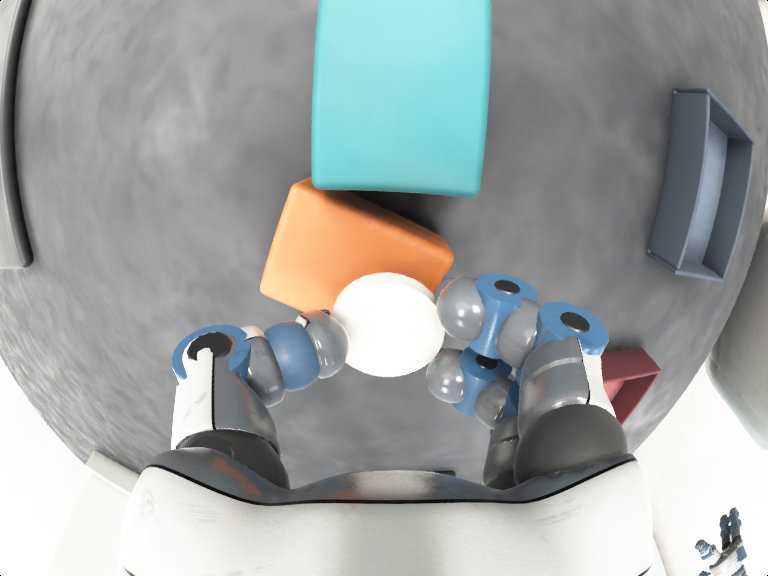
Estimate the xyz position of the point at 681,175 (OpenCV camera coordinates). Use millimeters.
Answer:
(196, -74, 107)

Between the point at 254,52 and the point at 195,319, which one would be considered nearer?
the point at 254,52

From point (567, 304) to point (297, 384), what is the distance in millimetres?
88

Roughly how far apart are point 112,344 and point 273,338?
277 millimetres

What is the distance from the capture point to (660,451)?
145.0 cm

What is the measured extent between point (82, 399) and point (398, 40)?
0.631 meters

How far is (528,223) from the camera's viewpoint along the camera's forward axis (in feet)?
0.483

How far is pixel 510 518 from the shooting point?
0.086ft

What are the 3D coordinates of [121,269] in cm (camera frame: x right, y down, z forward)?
(-20.8, -1.5, 16.2)

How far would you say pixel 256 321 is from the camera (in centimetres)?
18.0

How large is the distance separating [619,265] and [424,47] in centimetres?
18.8

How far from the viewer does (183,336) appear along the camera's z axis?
0.190 m

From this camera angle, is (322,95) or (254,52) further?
(254,52)

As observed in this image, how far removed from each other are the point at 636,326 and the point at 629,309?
0.093ft

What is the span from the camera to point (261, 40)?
0.100 metres

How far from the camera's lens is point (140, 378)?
0.222 m

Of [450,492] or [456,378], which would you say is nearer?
[450,492]

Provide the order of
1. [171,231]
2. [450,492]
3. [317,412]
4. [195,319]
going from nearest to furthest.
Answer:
1. [450,492]
2. [171,231]
3. [195,319]
4. [317,412]

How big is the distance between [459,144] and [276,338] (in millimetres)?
86

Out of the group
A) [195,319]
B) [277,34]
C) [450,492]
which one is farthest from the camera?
[195,319]

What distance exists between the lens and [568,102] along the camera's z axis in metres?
0.112

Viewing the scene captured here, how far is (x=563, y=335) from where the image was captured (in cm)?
6.4

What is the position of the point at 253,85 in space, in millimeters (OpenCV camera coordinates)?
(-67, -104, 113)
